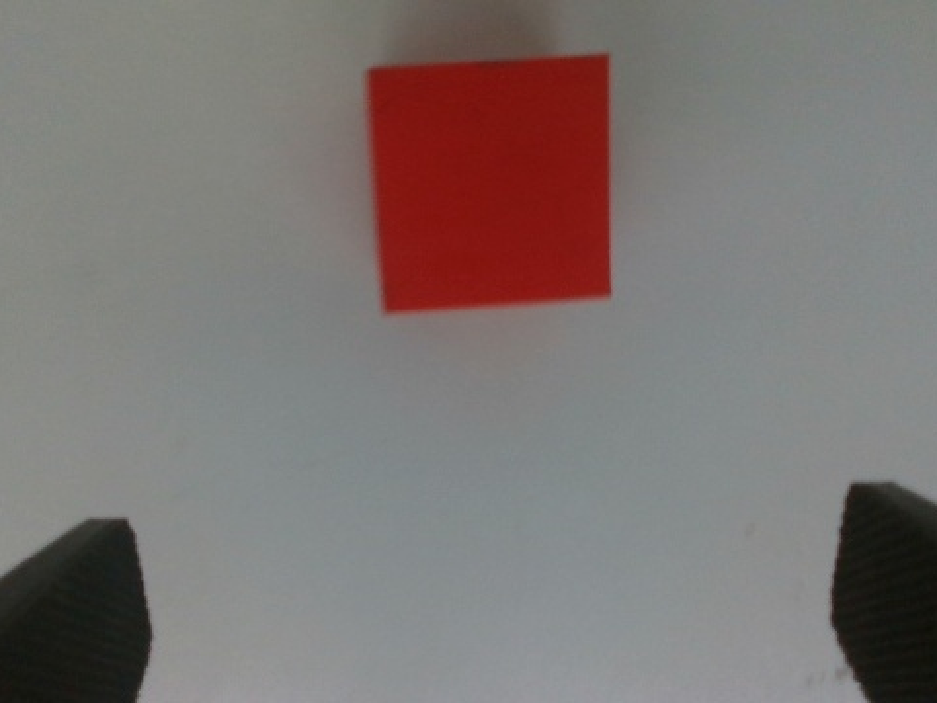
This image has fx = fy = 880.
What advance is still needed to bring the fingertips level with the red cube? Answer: Around 7.9 centimetres
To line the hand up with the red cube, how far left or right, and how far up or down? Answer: 0.4 centimetres right / 4.0 centimetres up
